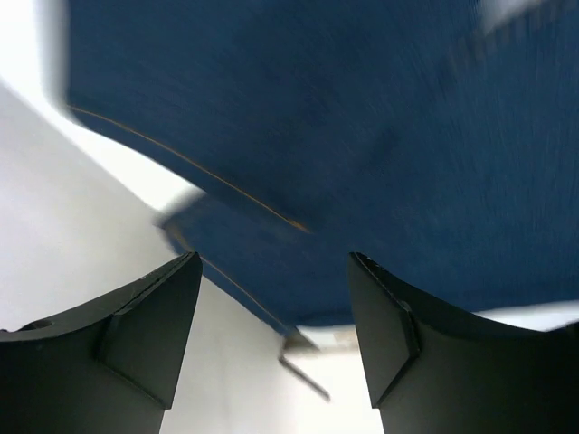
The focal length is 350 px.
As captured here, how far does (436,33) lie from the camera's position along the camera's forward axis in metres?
0.125

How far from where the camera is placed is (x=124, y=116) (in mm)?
190

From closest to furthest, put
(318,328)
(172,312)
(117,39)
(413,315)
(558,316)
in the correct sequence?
1. (413,315)
2. (172,312)
3. (117,39)
4. (558,316)
5. (318,328)

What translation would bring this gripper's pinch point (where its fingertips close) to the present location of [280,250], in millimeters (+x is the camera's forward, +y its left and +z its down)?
(90, -3, 2)

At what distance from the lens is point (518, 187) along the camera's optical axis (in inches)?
6.37

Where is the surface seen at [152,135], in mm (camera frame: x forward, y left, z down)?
(194, 72, -48)

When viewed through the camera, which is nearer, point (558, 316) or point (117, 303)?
point (117, 303)

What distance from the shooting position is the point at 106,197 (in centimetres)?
26.9

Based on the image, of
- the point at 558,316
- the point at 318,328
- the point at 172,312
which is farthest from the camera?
the point at 318,328

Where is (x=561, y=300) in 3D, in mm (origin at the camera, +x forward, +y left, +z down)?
(208, -166, 47)

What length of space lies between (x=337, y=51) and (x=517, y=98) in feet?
0.234

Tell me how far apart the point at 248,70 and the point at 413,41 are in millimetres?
67

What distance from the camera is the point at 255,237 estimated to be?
0.768 feet

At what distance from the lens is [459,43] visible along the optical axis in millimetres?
126

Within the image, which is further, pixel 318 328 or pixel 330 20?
pixel 318 328

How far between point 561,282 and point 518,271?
0.023 meters

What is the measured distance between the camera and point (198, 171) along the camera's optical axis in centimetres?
20.1

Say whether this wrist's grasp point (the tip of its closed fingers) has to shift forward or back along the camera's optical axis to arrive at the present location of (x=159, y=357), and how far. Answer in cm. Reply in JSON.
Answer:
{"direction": "back", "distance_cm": 4.6}

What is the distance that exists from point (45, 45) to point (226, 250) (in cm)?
15.6

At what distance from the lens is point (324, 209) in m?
0.201

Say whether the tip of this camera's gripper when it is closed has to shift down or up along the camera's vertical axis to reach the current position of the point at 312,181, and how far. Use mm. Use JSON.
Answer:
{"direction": "up", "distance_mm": 38}

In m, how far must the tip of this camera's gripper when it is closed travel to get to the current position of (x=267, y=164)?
0.058

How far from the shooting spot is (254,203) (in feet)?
0.685

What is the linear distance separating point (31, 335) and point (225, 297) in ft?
0.984

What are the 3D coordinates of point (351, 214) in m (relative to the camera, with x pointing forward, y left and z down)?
(0.199, -0.039, -0.004)

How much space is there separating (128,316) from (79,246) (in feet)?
0.728

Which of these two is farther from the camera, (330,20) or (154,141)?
(154,141)
